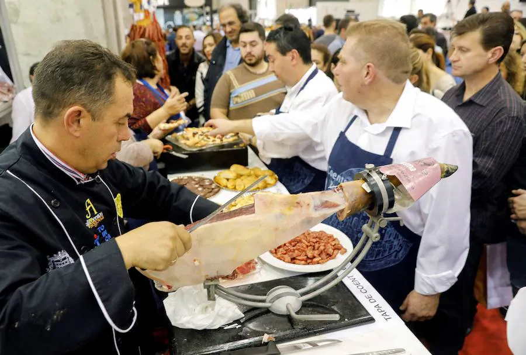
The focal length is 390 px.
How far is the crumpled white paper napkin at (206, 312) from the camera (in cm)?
133.7
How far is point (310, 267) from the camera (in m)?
1.634
